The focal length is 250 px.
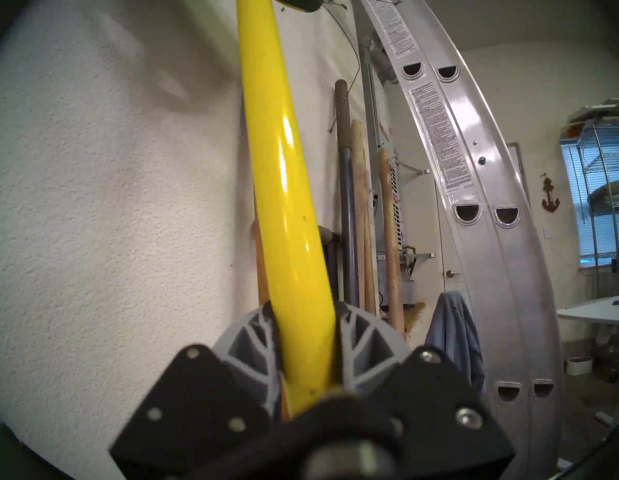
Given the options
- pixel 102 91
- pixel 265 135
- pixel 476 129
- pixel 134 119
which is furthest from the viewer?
pixel 476 129

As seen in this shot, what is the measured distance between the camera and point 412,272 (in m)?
2.58

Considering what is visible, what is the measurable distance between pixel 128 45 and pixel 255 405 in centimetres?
32.5

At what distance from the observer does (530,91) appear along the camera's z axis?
2081 mm

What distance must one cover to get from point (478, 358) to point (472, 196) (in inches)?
28.12

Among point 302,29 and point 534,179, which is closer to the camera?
point 302,29

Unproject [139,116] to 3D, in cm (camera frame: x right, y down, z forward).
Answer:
(-16.8, -12.2, 22.1)

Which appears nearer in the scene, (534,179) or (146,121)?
(146,121)

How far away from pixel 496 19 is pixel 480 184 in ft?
10.21

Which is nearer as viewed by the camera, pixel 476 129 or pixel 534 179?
pixel 476 129

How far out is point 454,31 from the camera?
2.19 m

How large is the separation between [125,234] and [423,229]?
279.0 cm

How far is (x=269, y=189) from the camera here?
0.383 feet

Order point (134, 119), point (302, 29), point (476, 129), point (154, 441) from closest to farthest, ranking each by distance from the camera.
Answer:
point (154, 441) < point (134, 119) < point (476, 129) < point (302, 29)

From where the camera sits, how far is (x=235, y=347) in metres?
0.09

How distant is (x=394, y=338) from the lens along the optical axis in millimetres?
90

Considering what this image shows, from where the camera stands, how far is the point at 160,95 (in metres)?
0.24

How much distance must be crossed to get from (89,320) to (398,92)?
3.27m

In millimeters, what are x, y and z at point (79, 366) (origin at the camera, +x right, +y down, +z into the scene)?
(-186, 103, 163)

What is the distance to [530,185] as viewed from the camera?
2.12 meters

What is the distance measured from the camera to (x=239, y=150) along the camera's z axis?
339mm

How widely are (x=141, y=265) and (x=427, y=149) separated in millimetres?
466

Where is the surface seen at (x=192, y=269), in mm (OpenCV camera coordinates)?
(-128, 32, 269)
